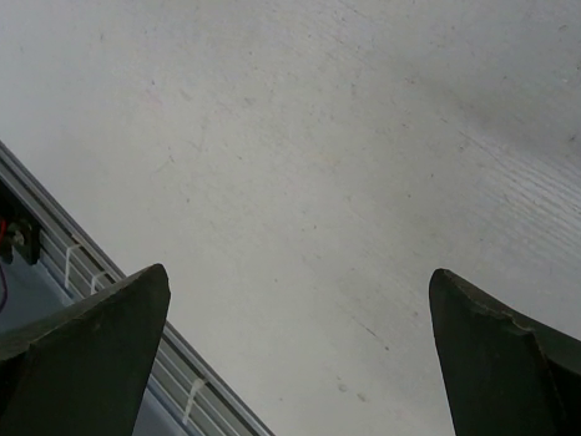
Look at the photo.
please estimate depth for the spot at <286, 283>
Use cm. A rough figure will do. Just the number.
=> 33
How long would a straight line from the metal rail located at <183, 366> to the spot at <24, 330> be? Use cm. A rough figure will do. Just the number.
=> 39
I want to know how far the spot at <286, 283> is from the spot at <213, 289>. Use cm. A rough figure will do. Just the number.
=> 8
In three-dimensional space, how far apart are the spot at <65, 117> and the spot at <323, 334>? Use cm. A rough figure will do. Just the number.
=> 32
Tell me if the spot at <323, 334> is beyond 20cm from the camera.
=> yes
